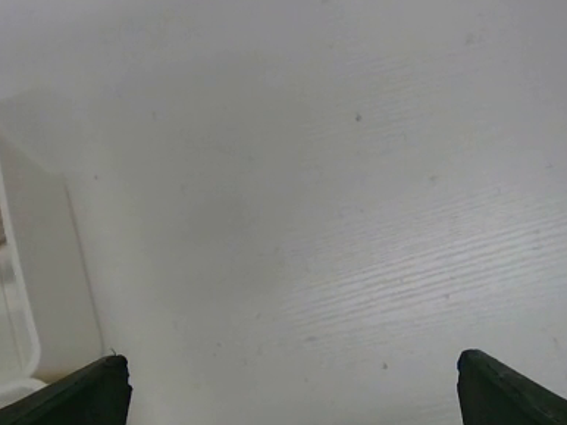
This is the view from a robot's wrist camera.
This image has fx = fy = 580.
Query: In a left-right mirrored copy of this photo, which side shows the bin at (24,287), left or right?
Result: right
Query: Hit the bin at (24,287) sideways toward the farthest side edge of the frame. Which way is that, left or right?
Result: right
